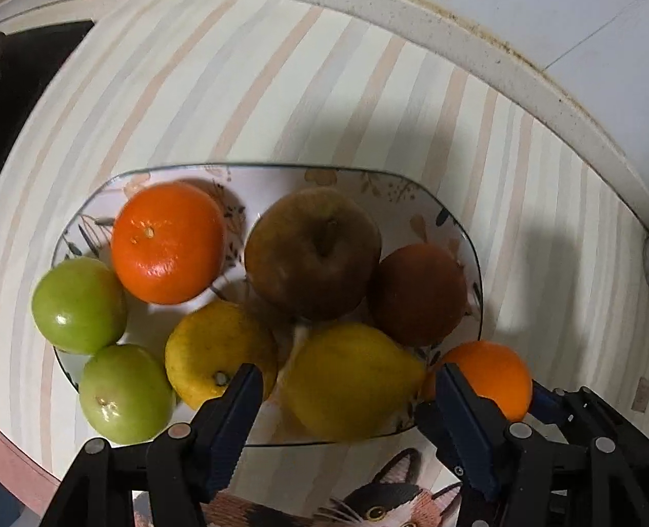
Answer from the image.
* **estimated 3D distance, the dark orange fruit at pixel [416, 293] to the yellow citrus at pixel [219, 353] (inches):** 3.7
* **the yellow citrus at pixel [219, 353] depth from viewpoint (inches):** 4.9
* **the yellow pear at pixel [353, 379] z-depth (inches):** 5.0
* **the orange mandarin at pixel [168, 242]/the floral plate at pixel [89, 213] farther from lens:** floral plate
* **the dark orange fruit at pixel [416, 293] depth estimate (inches):** 5.7
* **the brown apple at pixel [312, 252] depth (from camera) (inches):** 5.3
* **relative depth the point at [367, 164] wrt the point at [191, 355] (inches):** 3.4
